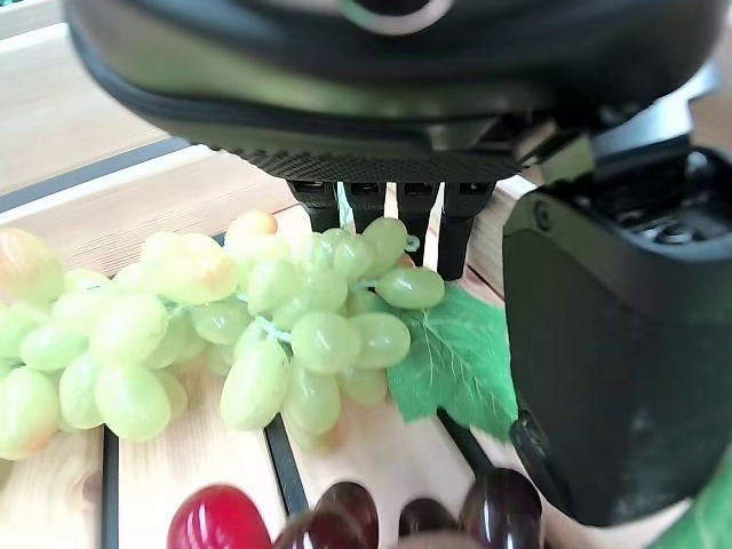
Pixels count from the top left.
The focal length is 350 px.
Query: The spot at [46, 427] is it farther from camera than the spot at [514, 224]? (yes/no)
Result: yes
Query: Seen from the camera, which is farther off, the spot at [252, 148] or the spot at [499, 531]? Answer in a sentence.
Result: The farther one is the spot at [499, 531].
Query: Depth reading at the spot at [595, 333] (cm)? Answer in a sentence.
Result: It's 6.1 cm away.
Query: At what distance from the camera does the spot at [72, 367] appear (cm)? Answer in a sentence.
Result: The camera is 13.2 cm from the spot at [72, 367].
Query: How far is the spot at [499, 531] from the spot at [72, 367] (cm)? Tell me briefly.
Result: ~16.0 cm
